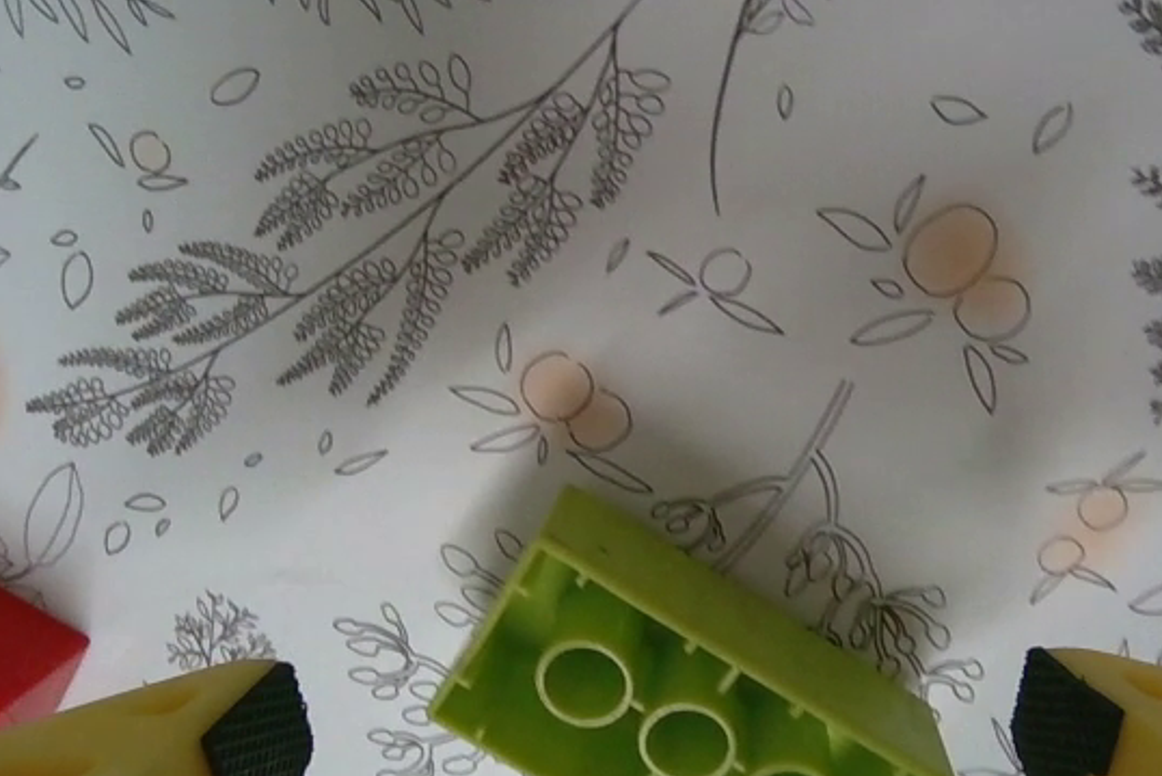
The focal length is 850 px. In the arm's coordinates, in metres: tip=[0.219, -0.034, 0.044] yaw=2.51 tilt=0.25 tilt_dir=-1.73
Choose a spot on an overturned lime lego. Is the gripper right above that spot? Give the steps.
Overturned lime lego: pixel (698, 707)
Where the gripper would land: (672, 621)
Error right in the image ≈ 0.003 m
Error up in the image ≈ -0.011 m
Image right, in the arm's axes = (cos(yaw), sin(yaw)) = (cos(2.51), sin(2.51)) = (-0.807, 0.590)
Image up, in the arm's axes = (-sin(yaw), cos(yaw)) = (-0.590, -0.807)
Move = error right * image right + error up * image up = 0.003 * (-0.807, 0.590) + (-0.011) * (-0.590, -0.807) = (0.004, 0.011) m
New position = tip + move = (0.219, -0.034) + (0.004, 0.011) = (0.223, -0.023) m
Length of the move = sqrt(0.004^2 + 0.011^2) = 0.012 m
Lined up (within 0.02 m)? 0.012 < 0.02, so yes
